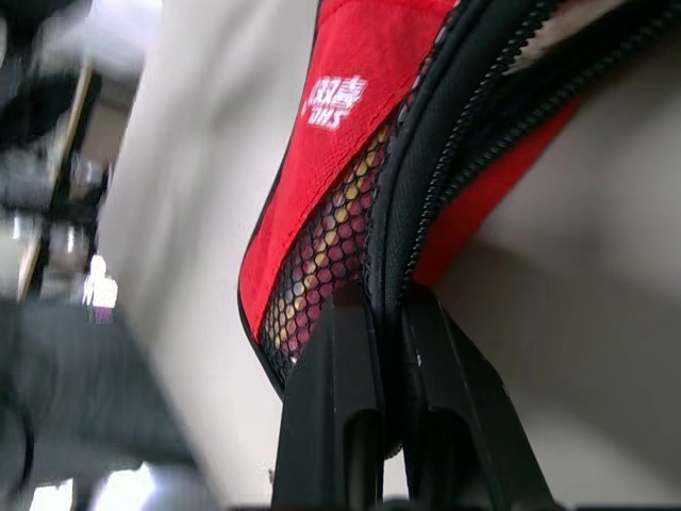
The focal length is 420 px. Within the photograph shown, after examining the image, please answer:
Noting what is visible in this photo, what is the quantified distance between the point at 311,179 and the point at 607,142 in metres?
0.070

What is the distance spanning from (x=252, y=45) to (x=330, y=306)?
24.5cm

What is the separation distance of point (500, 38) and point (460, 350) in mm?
54

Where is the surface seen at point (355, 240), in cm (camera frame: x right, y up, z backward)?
(0.5, 0.3, -9.5)

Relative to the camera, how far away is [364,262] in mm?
90

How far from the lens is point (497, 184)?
10.7cm

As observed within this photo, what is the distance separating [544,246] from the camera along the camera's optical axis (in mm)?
97

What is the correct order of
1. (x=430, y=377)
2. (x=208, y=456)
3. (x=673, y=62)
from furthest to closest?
(x=208, y=456) > (x=673, y=62) > (x=430, y=377)

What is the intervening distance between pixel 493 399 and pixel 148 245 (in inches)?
14.23

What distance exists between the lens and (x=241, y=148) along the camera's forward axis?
0.829 ft

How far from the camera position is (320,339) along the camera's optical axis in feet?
0.236

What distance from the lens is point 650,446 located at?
80mm

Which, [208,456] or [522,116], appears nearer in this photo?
[522,116]

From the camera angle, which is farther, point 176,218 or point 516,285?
point 176,218

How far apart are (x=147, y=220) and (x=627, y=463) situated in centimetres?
39.2

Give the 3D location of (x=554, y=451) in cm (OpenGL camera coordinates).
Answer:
(4.9, -4.4, -9.1)

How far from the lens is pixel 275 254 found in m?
0.121

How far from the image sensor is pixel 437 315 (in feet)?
0.249

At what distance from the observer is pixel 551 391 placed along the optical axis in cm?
9.3

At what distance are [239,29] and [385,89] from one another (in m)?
0.243

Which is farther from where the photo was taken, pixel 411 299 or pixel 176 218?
pixel 176 218

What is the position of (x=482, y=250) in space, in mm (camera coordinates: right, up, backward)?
(39, 1, -108)

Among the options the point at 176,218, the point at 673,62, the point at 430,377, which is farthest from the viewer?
the point at 176,218
